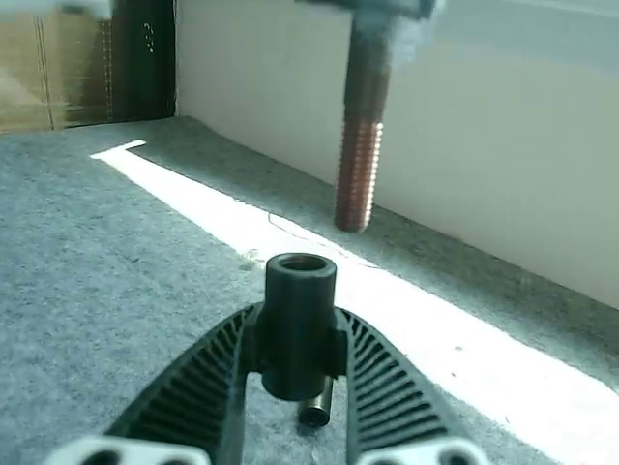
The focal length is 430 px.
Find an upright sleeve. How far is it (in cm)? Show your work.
Pixel: (301, 310)
Edges: (295, 253), (295, 400)
Apparent size = 400 − 253 = 147 px
Actual size ≈ 3.7 cm
Depth = focal length × actual size / apparent size = 430 × 3.7 / 147 = 10.8 cm
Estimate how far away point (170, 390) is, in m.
0.085
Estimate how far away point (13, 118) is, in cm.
61.4
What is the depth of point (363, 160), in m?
0.095
